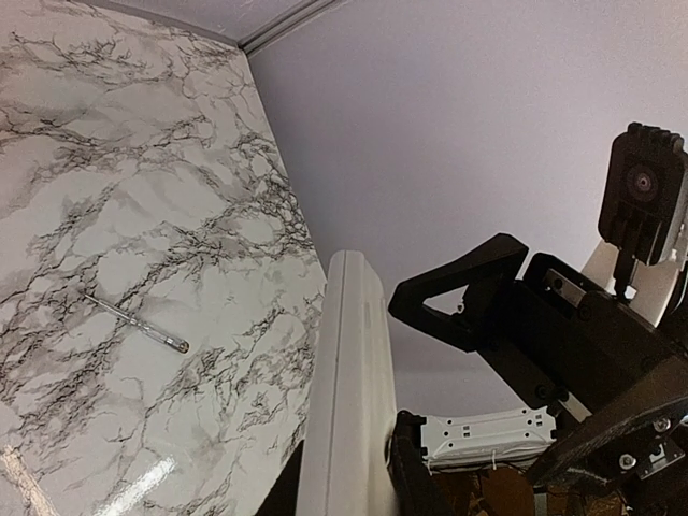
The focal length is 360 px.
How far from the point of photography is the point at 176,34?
0.454 meters

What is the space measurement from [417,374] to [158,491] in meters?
0.564

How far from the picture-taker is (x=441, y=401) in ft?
2.381

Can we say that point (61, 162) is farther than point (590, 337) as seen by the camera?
Yes

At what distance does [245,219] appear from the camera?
1.684 ft

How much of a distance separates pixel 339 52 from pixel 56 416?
696 millimetres

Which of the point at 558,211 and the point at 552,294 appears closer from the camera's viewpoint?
the point at 552,294

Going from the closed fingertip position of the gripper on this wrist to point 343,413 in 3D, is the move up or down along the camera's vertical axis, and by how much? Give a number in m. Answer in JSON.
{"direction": "up", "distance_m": 0.021}

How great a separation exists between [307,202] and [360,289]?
23.85 inches

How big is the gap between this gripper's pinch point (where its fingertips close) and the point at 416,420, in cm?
43.8

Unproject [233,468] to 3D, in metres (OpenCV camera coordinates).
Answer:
(-0.135, 0.234, 0.360)

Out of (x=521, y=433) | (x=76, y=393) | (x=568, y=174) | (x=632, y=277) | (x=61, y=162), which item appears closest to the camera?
(x=632, y=277)

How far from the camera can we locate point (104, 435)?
0.245m

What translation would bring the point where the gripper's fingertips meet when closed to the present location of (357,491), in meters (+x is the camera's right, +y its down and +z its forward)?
(0.000, -0.012, -0.035)

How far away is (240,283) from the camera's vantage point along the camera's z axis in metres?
0.470

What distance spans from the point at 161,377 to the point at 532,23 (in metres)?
0.748

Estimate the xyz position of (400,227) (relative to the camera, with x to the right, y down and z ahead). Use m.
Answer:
(0.090, -0.069, 0.654)

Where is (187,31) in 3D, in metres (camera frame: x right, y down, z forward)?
(-0.272, -0.389, 0.477)

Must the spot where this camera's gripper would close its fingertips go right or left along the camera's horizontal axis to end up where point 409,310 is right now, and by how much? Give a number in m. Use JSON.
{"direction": "right", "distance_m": 0.024}

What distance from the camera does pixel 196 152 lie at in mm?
451

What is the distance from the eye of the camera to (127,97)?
35.6cm

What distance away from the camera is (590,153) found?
0.500 m

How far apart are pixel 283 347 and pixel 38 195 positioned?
37.4 cm

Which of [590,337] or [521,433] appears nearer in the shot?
[590,337]

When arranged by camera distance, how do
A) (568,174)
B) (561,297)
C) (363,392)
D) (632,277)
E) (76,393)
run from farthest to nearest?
(568,174)
(76,393)
(561,297)
(632,277)
(363,392)

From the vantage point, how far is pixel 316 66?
24.80 inches

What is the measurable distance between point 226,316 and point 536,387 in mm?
367
